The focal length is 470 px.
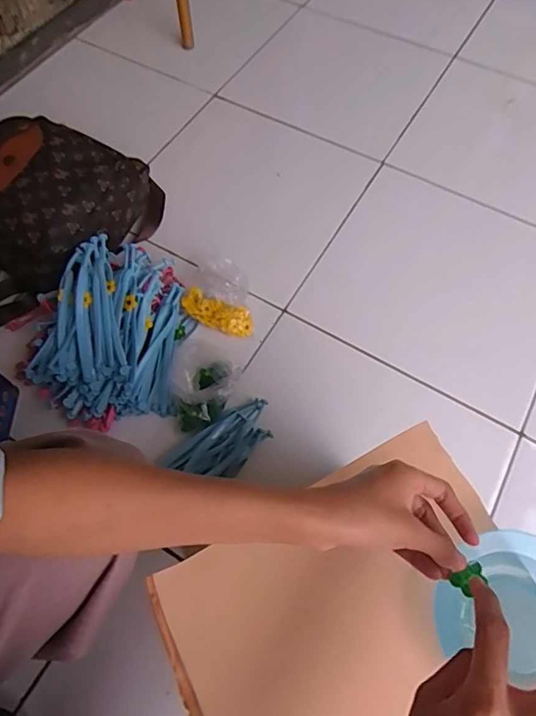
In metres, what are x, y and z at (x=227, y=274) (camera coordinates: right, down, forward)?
(-0.066, -0.134, 0.742)

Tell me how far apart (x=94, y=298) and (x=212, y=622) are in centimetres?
43.4

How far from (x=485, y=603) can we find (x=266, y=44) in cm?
118.3

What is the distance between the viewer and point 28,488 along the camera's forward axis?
0.274 meters

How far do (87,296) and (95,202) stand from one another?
0.159 meters

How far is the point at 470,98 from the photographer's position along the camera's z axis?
1.048 m

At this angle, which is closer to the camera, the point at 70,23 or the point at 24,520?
the point at 24,520

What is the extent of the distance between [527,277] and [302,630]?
28.22 inches

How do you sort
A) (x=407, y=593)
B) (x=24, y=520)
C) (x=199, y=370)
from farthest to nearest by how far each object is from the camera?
(x=199, y=370), (x=407, y=593), (x=24, y=520)

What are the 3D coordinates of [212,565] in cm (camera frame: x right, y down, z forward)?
(-4.6, 16.9, 38.3)

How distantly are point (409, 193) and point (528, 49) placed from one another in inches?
25.30

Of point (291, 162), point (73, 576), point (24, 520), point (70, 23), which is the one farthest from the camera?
point (70, 23)

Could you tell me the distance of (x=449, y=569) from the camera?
32.9 centimetres

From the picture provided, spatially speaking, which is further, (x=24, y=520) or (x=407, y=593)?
(x=407, y=593)

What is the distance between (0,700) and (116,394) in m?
0.374

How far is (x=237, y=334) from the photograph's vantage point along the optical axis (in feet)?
2.420

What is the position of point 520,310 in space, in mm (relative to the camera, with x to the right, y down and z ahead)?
(421, -81, 813)

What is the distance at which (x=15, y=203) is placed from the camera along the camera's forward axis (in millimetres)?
656

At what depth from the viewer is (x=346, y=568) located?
381mm

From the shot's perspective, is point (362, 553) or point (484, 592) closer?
point (484, 592)

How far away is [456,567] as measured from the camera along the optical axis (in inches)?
12.92

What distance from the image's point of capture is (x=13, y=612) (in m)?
0.318

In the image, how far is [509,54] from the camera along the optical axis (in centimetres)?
118.3
